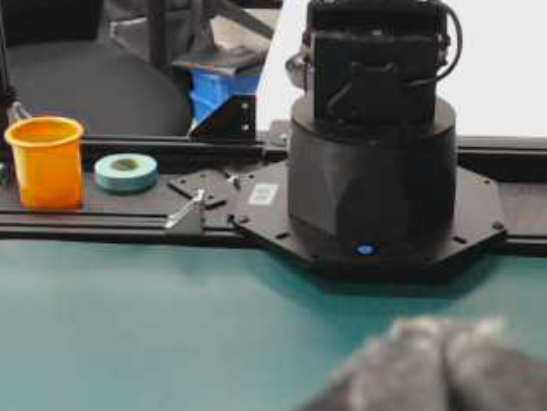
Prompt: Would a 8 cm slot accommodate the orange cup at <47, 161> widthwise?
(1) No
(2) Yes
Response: 2

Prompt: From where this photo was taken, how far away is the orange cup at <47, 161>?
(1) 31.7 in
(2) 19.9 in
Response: 1

